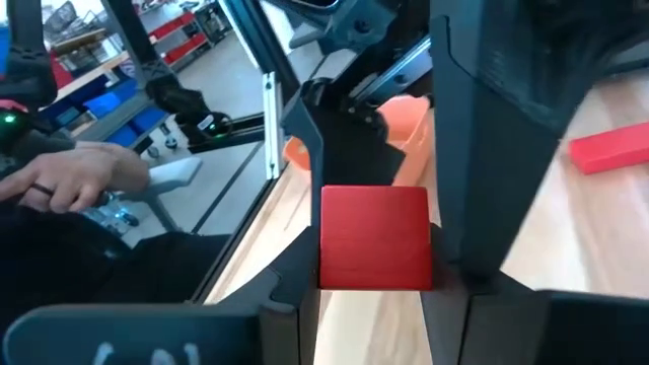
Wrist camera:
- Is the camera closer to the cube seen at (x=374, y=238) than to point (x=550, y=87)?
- No
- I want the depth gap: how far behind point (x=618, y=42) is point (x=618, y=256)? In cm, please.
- About 13.4 centimetres
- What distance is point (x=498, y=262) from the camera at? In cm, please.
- About 6.8 centimetres
